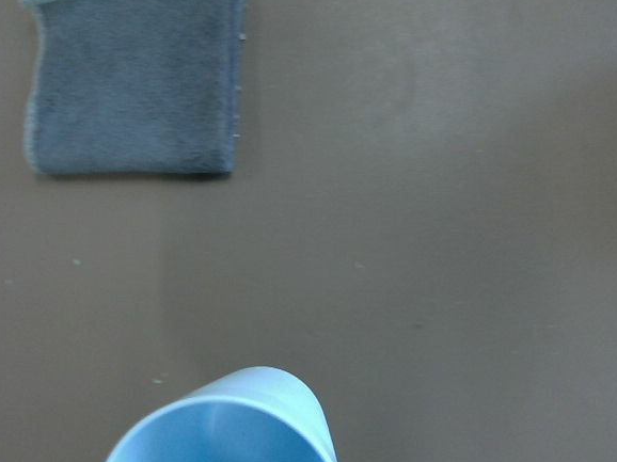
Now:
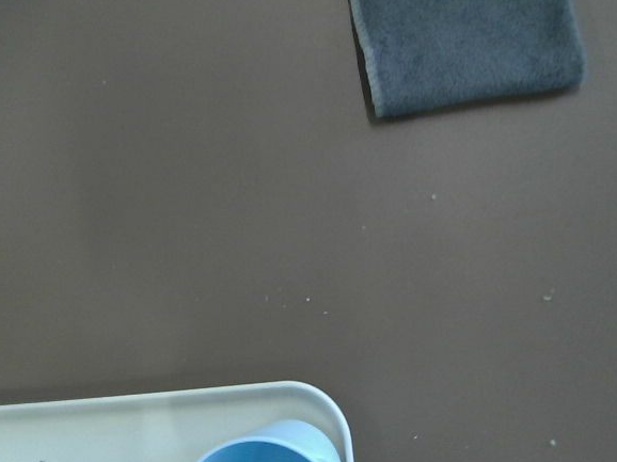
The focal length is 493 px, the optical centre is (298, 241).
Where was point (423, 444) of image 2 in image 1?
out of view
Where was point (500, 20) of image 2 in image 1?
[160, 96]
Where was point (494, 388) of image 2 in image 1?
[88, 459]
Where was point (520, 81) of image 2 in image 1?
[163, 161]
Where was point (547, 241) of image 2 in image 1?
[165, 322]
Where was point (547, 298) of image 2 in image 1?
[153, 378]
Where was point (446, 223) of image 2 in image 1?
[80, 289]
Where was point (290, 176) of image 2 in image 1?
out of view
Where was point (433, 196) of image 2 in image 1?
[75, 261]
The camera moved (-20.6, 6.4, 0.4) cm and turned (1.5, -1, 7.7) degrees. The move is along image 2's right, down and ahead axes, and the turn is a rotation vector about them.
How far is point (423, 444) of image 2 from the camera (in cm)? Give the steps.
Same point in image 1: out of view, so can't triangulate
Depth ≈ 27.6 cm
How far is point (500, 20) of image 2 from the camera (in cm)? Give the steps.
Same point in image 1: (160, 96)
Lens distortion: small
With the camera's turn undone = (160, 96) rotated by (-1.5, 1, -7.7) degrees = (153, 129)
Parallax in x = 153 − 500 = -347 px
Pixels from centre = 153 − 298 = -145 px
Depth = (focal length × move right − pixels from centre × move ahead) / parallax = (493 × (-20.6) − (-145) × 0.4) / (-347) = (-10155.8 − (-58)) / (-347) = -10097.8 / (-347) = 29.1 cm
